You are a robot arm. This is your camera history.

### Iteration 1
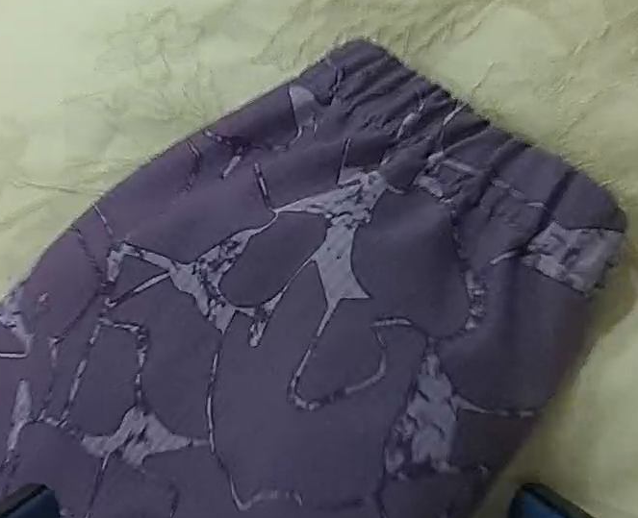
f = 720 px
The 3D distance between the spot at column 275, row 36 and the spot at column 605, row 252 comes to 11.3 cm.
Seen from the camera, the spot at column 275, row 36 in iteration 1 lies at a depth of 20.4 cm.

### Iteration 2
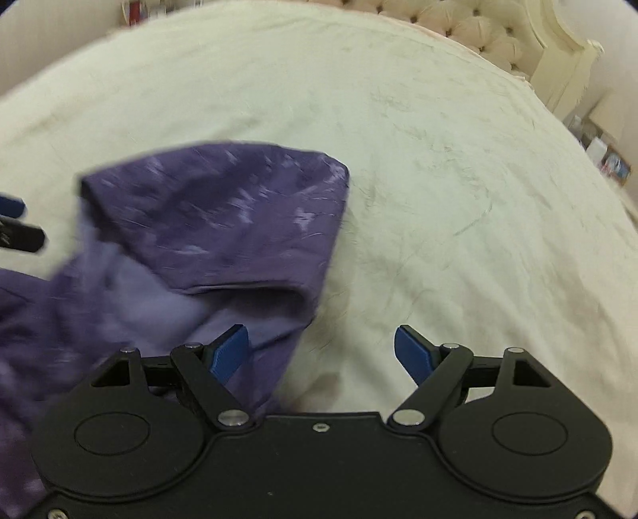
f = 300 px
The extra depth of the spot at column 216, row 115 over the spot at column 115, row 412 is 26.6 cm.
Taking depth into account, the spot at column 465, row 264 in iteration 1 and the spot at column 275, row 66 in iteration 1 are 8.5 cm apart.

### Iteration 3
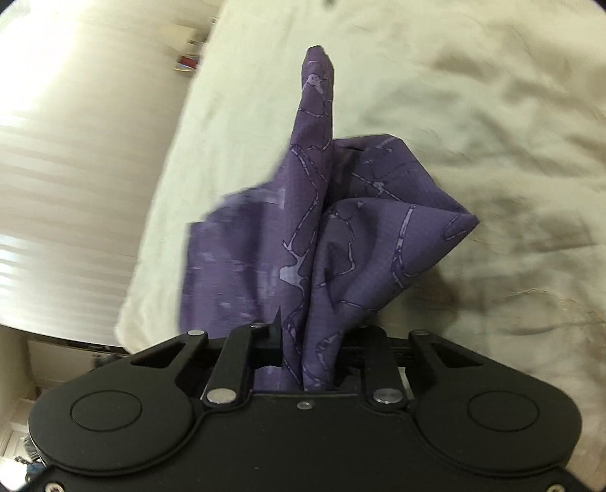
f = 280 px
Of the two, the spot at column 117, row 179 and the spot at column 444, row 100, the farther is the spot at column 117, row 179.
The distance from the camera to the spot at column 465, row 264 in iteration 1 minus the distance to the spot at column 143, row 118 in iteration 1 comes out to -5.8 cm.
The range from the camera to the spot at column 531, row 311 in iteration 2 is 21.6 cm.
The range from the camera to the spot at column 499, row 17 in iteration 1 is 17.9 cm.
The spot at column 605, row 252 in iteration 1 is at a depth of 14.9 cm.
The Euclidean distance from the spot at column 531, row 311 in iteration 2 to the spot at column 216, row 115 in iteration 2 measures 40.6 cm.
